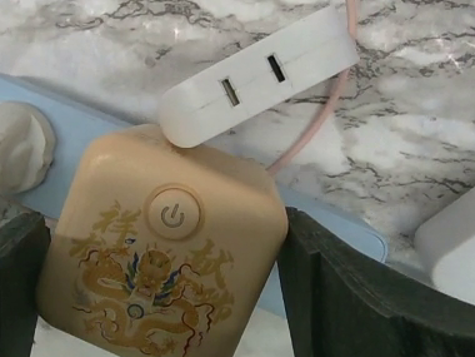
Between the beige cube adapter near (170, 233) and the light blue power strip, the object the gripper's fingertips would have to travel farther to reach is the light blue power strip.
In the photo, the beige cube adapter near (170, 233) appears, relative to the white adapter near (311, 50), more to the left.
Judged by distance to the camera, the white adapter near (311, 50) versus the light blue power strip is closer.
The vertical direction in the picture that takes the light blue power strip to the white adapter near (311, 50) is up.
